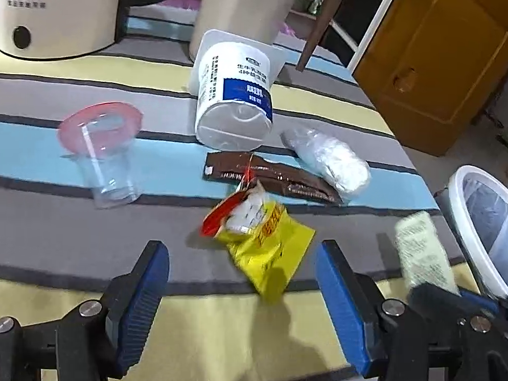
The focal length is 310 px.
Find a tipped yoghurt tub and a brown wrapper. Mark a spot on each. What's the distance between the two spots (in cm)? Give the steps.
Tipped yoghurt tub: at (235, 98), depth ≈ 17.7 cm
Brown wrapper: at (274, 177), depth ≈ 19.3 cm
Gap across the image ≈ 5.1 cm
Depth gap = 19.3 − 17.7 = 1.6 cm
Straight-line distance = √(gap across the image² + depth gap²) = √(5.1² + 1.6²) = 5.3 cm
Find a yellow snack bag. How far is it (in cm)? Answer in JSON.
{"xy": [266, 241], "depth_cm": 14.3}
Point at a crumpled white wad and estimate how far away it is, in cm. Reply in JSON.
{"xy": [330, 154], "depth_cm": 20.5}
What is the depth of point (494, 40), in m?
1.029
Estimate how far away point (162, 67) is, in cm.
26.2
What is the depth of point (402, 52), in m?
1.104
